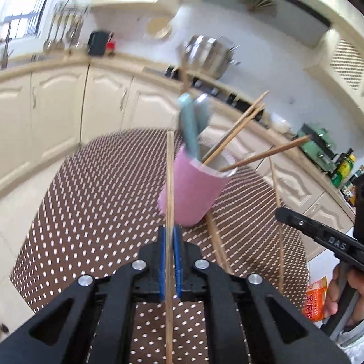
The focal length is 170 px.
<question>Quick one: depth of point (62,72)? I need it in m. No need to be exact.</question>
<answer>0.68 m.</answer>
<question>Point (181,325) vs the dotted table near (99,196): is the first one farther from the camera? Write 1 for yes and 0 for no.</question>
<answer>0</answer>
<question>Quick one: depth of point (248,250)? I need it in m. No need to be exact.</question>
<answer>0.27 m.</answer>
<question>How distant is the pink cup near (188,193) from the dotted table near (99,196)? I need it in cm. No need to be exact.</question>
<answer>14 cm.</answer>
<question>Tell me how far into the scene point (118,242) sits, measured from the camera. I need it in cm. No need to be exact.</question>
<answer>20 cm.</answer>
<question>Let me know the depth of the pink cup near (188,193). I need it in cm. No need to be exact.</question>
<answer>23 cm.</answer>
